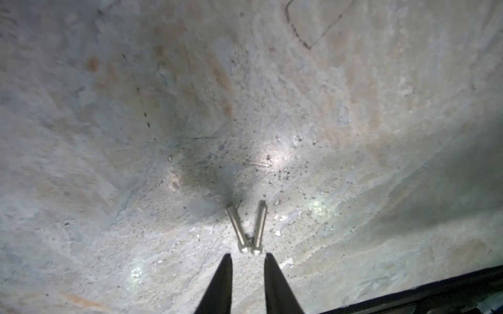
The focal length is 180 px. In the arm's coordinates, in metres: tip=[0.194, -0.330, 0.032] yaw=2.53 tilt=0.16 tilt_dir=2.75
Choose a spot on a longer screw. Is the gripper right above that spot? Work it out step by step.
Longer screw: at (243, 243)
Spot straight below the gripper: (243, 221)
Error right in the image: about 0.000 m
Error up in the image: about -0.017 m
Image right, in the arm's axes = (cos(yaw), sin(yaw)) = (cos(2.53), sin(2.53)) = (-0.819, 0.574)
Image up, in the arm's axes = (-sin(yaw), cos(yaw)) = (-0.574, -0.819)
Move = error right * image right + error up * image up = 0.000 * (-0.819, 0.574) + (-0.017) * (-0.574, -0.819) = (0.010, 0.014) m
New position = tip + move = (0.194, -0.330) + (0.010, 0.014) = (0.204, -0.316) m
Length of the move = sqrt(0.010^2 + 0.014^2) = 0.017 m
Lined up (within 0.02 m)? 0.017 < 0.02, so yes
